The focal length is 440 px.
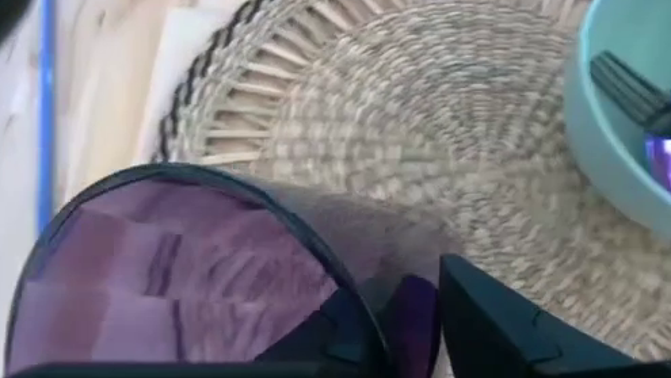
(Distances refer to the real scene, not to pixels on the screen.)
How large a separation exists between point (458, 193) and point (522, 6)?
0.484ft

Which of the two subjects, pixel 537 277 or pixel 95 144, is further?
pixel 95 144

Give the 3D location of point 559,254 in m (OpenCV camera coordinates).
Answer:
(0.125, 0.036, 0.232)

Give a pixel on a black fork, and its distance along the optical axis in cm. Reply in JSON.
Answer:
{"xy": [645, 102], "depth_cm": 22.0}

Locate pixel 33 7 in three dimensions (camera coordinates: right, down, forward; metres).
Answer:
(-0.215, -0.130, 0.337)

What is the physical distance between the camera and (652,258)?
0.737ft

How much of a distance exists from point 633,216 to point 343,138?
6.41 inches

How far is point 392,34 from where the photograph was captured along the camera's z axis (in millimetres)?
294

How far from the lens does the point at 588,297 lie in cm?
22.2

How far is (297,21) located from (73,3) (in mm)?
166

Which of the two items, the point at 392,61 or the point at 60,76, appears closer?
the point at 392,61

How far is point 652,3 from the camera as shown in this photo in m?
0.21

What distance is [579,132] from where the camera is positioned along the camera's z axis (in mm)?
197

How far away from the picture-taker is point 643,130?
0.22 m

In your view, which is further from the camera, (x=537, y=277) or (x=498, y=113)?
(x=498, y=113)

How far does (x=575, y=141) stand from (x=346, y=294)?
0.573 feet

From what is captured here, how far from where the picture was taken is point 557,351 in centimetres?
5.7

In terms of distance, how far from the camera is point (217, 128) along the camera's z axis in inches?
11.11
